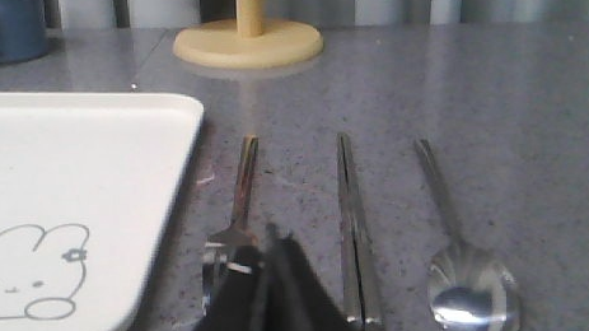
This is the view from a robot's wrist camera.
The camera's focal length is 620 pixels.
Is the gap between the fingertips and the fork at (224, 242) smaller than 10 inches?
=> Yes.
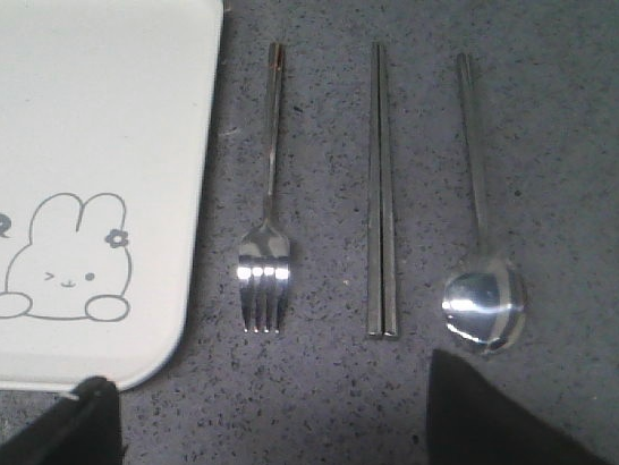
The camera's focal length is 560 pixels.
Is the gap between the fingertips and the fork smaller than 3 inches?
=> No.
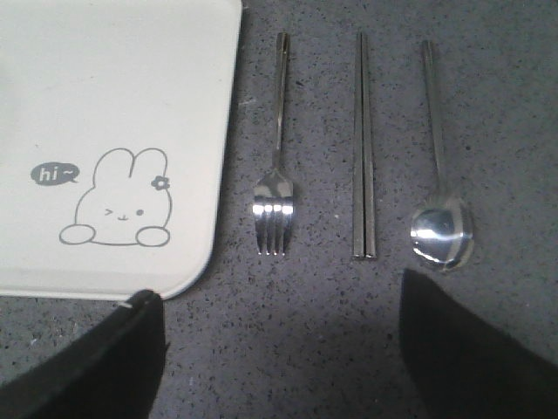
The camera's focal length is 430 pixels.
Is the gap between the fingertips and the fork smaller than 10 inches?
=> Yes.
